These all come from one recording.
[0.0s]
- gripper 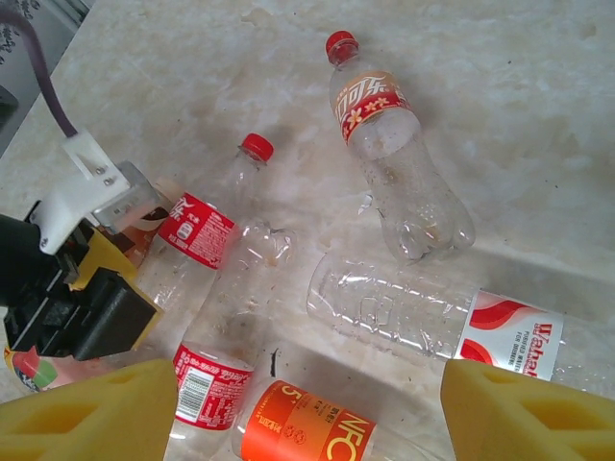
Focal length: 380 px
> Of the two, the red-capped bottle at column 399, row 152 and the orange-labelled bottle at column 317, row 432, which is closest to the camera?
orange-labelled bottle
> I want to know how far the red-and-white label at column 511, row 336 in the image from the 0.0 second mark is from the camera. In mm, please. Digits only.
213
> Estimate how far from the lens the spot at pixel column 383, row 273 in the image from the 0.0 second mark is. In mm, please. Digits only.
311
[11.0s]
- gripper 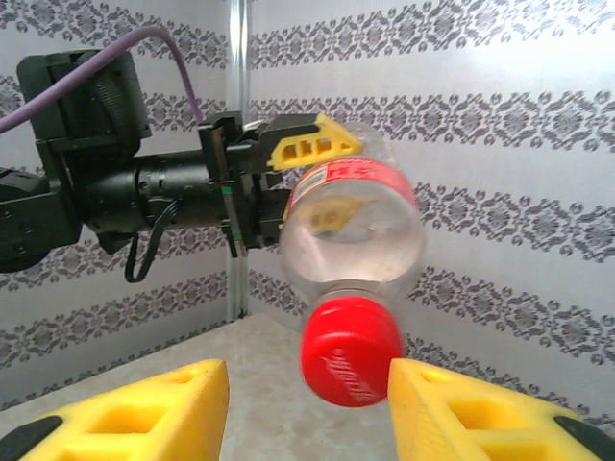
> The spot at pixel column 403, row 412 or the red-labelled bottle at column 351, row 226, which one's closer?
spot at pixel column 403, row 412
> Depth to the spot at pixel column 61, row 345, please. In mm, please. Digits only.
695
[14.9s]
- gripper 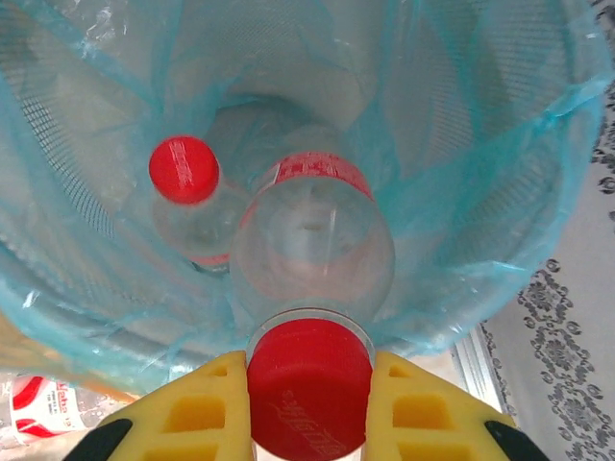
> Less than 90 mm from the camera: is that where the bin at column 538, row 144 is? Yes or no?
No.
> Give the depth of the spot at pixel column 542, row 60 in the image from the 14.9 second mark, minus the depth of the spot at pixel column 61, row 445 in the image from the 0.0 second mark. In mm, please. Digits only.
116
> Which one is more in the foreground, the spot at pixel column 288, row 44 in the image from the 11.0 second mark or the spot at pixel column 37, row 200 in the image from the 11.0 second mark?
spot at pixel column 37, row 200 in the image from the 11.0 second mark
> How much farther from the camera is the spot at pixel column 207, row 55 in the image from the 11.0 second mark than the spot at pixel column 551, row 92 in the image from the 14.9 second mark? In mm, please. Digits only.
621
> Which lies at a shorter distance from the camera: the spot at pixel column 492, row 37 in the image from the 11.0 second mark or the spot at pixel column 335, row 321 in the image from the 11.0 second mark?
spot at pixel column 335, row 321 in the image from the 11.0 second mark
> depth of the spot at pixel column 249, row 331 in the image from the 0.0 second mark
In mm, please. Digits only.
338
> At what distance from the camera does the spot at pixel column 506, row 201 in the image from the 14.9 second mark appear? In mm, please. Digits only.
164
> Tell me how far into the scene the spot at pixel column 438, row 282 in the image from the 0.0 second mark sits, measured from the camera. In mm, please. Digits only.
294
